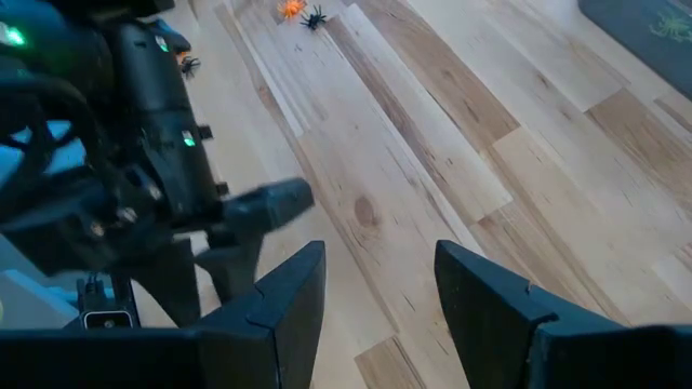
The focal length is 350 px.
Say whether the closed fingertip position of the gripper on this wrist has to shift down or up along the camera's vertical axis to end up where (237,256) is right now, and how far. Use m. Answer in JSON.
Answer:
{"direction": "down", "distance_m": 0.022}

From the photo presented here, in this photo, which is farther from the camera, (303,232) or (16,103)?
(303,232)

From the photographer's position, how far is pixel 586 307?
247 mm

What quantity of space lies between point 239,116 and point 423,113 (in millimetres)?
204

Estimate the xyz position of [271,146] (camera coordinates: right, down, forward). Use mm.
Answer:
(-84, -50, 367)

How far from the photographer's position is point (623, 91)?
0.931ft

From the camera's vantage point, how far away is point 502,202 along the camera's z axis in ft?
0.933

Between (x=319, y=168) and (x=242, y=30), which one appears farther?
(x=242, y=30)

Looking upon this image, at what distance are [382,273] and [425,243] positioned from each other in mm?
44

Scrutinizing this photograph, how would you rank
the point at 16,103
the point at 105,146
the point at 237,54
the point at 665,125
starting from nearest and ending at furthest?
1. the point at 16,103
2. the point at 105,146
3. the point at 665,125
4. the point at 237,54

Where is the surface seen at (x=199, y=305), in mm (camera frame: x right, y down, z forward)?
(-117, 85, 267)

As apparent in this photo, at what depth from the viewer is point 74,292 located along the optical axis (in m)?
0.363

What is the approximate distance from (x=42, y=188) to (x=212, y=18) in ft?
1.206

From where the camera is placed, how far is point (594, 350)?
46 millimetres

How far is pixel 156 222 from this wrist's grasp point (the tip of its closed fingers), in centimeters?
14.7

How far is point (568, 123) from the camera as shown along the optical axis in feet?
0.947

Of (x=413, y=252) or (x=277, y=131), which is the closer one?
(x=413, y=252)

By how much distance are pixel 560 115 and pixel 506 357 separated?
286 mm

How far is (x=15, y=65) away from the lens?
14.0cm

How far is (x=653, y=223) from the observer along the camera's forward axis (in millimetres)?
250

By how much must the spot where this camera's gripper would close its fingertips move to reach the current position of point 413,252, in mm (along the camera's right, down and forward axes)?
(41, 30, 183)

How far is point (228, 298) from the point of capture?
228 millimetres

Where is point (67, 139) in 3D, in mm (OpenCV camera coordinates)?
(-147, -28, 179)

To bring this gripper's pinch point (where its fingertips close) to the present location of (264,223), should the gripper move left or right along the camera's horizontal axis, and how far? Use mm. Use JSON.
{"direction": "left", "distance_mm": 57}

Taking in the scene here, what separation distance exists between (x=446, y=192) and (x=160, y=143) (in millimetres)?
217

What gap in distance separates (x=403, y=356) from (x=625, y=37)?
323 millimetres

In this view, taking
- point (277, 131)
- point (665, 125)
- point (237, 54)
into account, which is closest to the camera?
point (665, 125)
